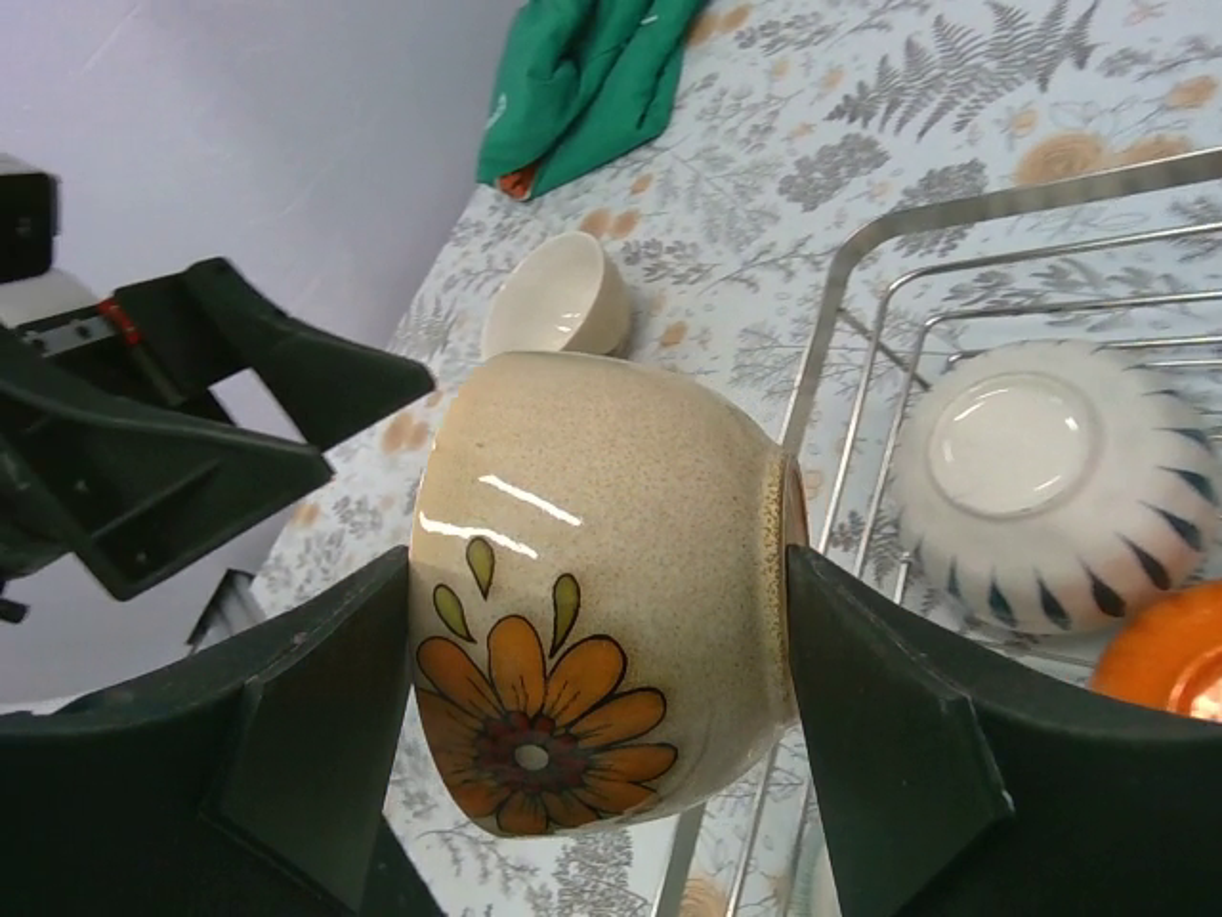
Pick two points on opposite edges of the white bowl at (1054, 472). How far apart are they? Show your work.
Real size: about 10.2 cm
Edge pixels: (1054, 342), (1054, 631)
Size in the image = 631 - 342 = 289 px
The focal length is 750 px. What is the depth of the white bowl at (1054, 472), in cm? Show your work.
Distance = focal length * real size / size in the image = 750 * 10.2 / 289 = 26.5 cm
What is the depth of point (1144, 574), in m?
0.239
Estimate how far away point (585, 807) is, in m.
0.137
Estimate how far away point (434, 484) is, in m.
0.138
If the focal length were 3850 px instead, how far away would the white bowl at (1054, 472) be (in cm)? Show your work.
Distance = focal length * real size / size in the image = 3850 * 10.2 / 289 = 135.9 cm
